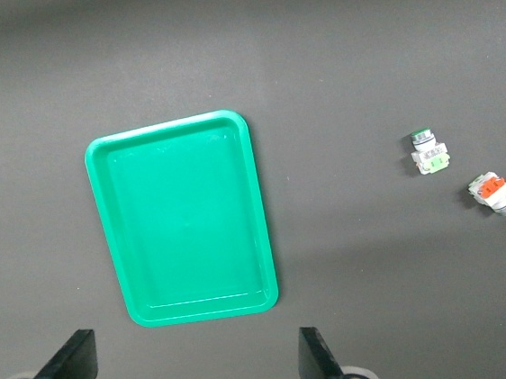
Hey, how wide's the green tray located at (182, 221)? 26.3cm
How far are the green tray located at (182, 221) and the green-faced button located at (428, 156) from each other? 38.9cm
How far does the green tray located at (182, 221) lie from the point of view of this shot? 58.8cm
